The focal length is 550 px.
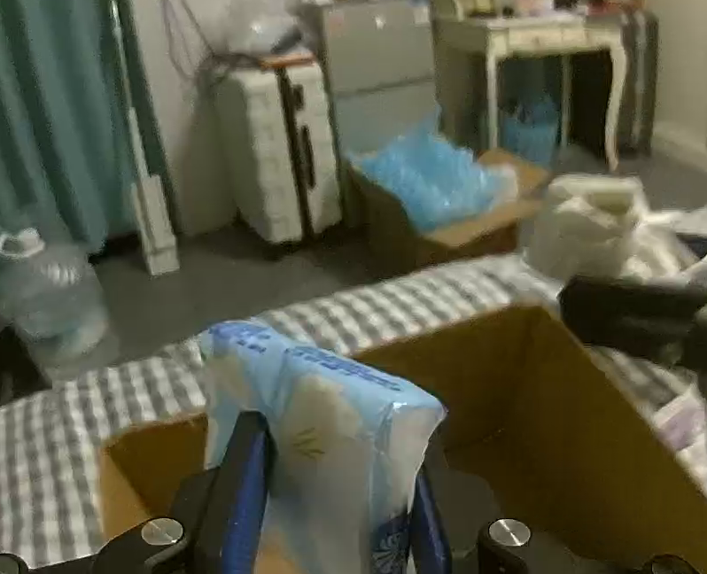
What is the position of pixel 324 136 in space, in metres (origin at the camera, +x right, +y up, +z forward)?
(-0.086, 0.459, 1.629)

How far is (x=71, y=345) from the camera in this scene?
4.247 feet

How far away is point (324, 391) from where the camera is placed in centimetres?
9.6

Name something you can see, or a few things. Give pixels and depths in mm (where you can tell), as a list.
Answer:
- white suitcase (279, 149): 1586 mm
- open cardboard box (594, 450): 237 mm
- dressing table (523, 34): 1726 mm
- cloth (589, 224)
- light blue tissue pack (328, 450): 93 mm

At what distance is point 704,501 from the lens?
0.172 meters

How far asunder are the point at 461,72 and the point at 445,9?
254 mm

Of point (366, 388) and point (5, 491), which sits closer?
point (366, 388)

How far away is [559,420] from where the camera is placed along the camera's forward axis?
0.260 meters

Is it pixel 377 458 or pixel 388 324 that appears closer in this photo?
pixel 377 458

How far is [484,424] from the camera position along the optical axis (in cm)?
29.6

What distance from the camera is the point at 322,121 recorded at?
159.9 cm

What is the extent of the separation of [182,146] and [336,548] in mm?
1933

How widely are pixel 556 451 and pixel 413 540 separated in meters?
0.210

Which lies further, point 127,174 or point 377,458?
point 127,174

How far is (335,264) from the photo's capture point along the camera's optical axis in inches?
68.14

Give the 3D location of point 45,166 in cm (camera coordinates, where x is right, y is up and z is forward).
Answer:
(-109.8, 43.5, 170.6)

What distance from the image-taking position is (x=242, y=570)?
0.074 metres

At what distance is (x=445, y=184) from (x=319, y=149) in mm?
421
